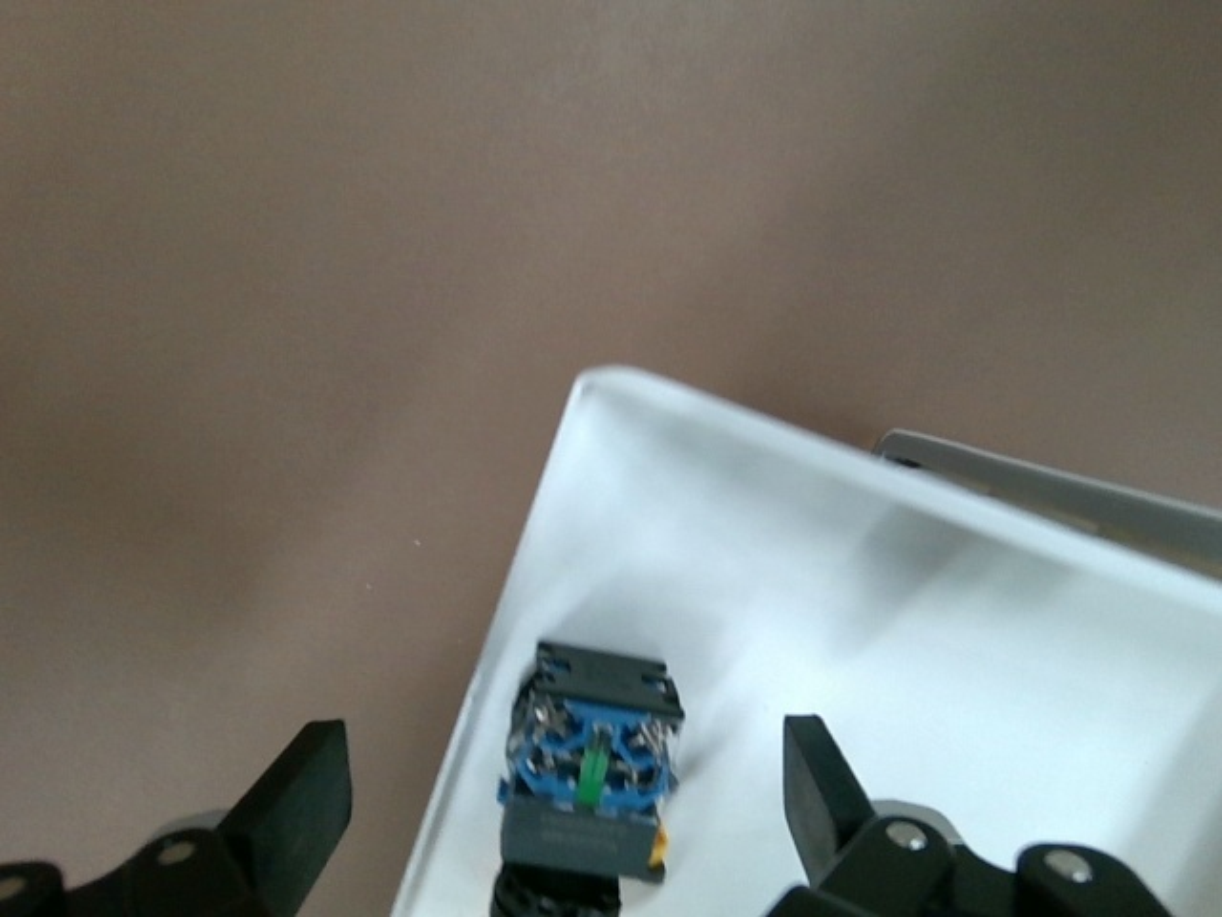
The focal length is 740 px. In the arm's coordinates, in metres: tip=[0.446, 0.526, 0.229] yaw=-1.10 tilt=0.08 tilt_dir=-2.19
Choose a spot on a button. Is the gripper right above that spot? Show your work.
Button: at (589, 765)
Going straight down, the gripper lands at: (567, 730)
Gap right in the image ≈ 0.005 m
Gap up in the image ≈ -0.004 m
Image right, in the arm's axes = (cos(yaw), sin(yaw)) = (cos(-1.10), sin(-1.10)) = (0.454, -0.891)
Image up, in the arm's axes = (-sin(yaw), cos(yaw)) = (0.891, 0.454)
Move = gap right · image right + gap up · image up = 0.005 · (0.454, -0.891) + (-0.004) · (0.891, 0.454) = (-0.001, -0.006) m
Target = tip + move = (0.446, 0.526) + (-0.001, -0.006) = (0.445, 0.520) m
Length of the move = √((-0.001)² + (-0.006)²) = 0.006 m
Lined up (within 0.02 m)? 0.006 < 0.02, so yes
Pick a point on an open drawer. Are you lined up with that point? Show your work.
Open drawer: at (858, 629)
Going straight down, the gripper lands at: (567, 730)
Gap right in the image ≈ 0.073 m
Gap up in the image ≈ 0.013 m
Image right, in the arm's axes = (cos(yaw), sin(yaw)) = (cos(-1.10), sin(-1.10)) = (0.454, -0.891)
Image up, in the arm's axes = (-sin(yaw), cos(yaw)) = (0.891, 0.454)
Move = gap right · image right + gap up · image up = 0.073 · (0.454, -0.891) + 0.013 · (0.891, 0.454) = (0.045, -0.059) m
Target = tip + move = (0.446, 0.526) + (0.045, -0.059) = (0.491, 0.467) m
Length of the move = √(0.045² + (-0.059)²) = 0.074 m
Lined up (within 0.02 m)? 0.074 ≥ 0.02, so no
